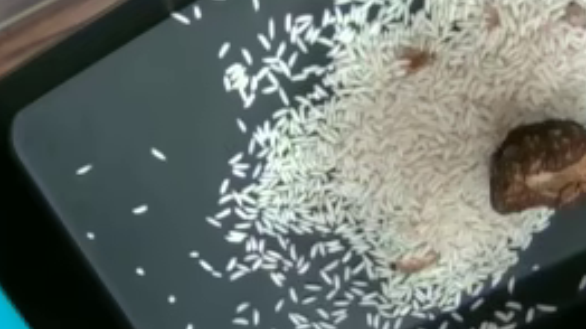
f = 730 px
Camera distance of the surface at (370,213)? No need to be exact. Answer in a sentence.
From the viewpoint of this photo, the surface at (370,213) is 11 inches away.
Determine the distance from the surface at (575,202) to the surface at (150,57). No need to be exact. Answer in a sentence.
From the surface at (575,202) to the surface at (150,57) it is 6 inches.
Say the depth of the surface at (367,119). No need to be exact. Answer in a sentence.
The distance between the camera and the surface at (367,119) comes out to 10 inches.
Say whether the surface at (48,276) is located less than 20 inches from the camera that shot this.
yes
